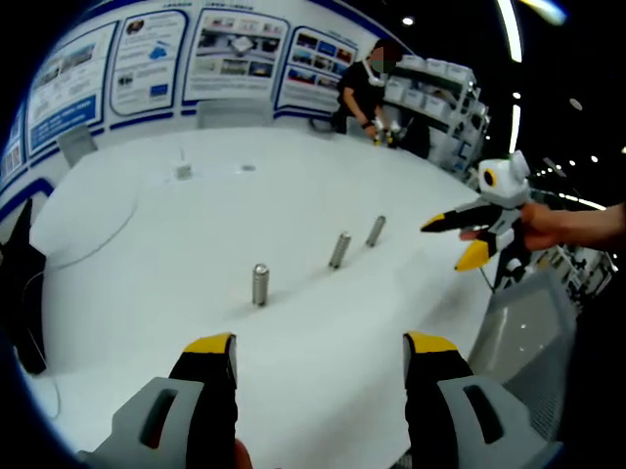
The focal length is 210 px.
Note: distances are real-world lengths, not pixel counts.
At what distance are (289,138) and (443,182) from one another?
35.89 inches

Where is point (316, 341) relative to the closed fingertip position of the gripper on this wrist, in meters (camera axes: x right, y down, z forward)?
(-0.004, 0.048, 0.083)

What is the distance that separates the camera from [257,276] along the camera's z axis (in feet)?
0.60

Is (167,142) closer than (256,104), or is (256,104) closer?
(167,142)

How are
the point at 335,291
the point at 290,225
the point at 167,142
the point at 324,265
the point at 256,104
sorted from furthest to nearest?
the point at 256,104 > the point at 167,142 > the point at 290,225 > the point at 324,265 > the point at 335,291

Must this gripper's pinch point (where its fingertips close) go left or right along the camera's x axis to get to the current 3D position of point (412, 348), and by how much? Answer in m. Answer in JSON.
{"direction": "right", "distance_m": 0.043}

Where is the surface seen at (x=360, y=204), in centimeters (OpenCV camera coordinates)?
(10.1, -8.1, 47.1)

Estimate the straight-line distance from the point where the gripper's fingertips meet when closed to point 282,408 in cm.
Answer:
9.8

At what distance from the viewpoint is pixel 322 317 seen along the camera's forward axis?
8.82 inches

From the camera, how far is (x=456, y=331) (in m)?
0.24

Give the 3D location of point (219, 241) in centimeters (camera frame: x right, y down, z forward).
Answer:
(-13.9, 0.3, 27.6)

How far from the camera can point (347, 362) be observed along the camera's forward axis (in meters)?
0.18

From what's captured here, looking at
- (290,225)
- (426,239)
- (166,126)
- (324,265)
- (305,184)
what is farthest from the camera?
(166,126)

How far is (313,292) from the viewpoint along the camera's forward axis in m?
0.25

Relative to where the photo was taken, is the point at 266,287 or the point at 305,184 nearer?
the point at 266,287

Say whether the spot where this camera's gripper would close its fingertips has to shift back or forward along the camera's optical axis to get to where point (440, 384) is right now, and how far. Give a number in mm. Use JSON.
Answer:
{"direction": "back", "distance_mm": 63}

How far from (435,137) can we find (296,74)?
5.774 ft

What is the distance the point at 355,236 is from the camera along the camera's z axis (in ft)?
1.19

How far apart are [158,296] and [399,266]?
352mm

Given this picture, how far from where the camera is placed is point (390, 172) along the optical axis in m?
0.80

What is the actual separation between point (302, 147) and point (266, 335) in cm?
75.1

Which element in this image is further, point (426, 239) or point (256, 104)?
point (256, 104)

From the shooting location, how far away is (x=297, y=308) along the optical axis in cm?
22.6

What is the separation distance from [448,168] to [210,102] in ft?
9.94

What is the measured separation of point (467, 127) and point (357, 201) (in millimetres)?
3288

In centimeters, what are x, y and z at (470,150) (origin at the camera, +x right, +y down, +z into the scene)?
(243.6, -139.9, 239.0)

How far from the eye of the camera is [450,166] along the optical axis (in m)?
2.57
